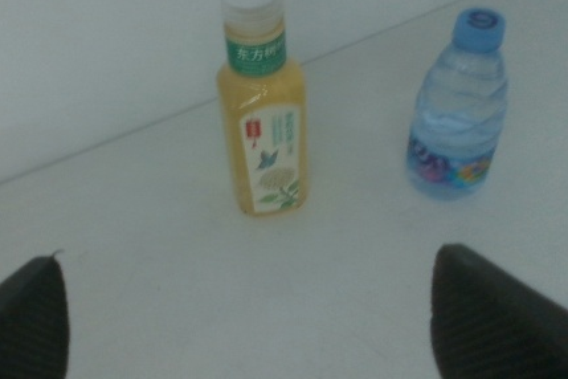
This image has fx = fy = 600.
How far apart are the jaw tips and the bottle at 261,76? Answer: Roughly 29.1 cm.
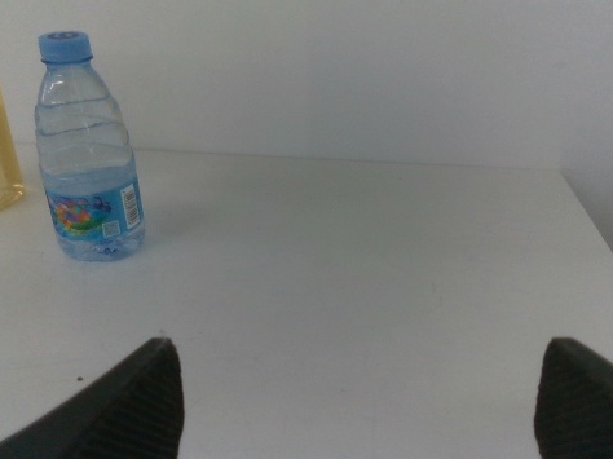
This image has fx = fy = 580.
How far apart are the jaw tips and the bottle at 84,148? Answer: Roughly 34.3 cm.
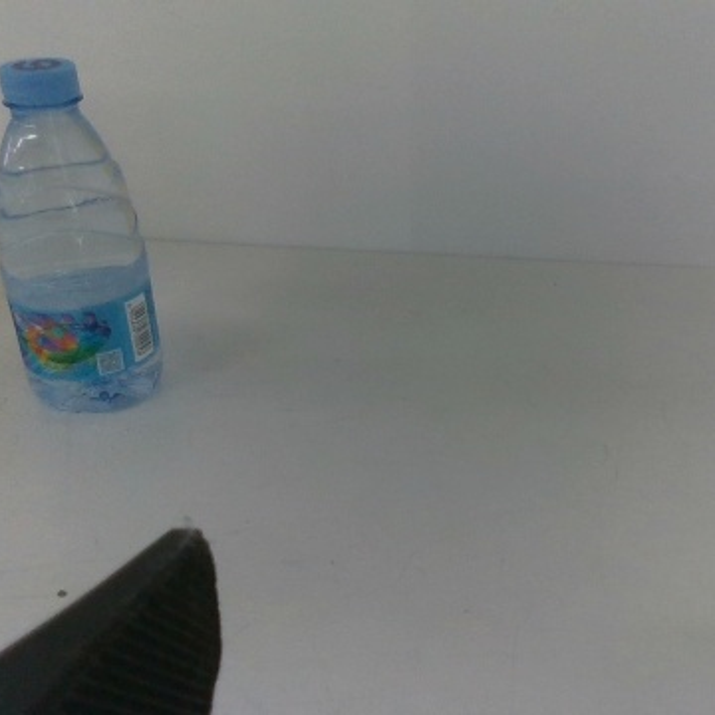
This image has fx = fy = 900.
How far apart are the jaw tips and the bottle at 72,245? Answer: Roughly 34.3 cm.
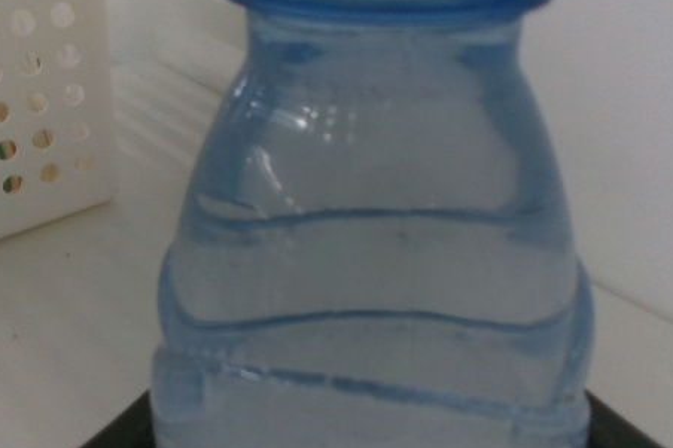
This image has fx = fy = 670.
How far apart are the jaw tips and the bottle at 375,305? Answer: Roughly 14.5 cm.
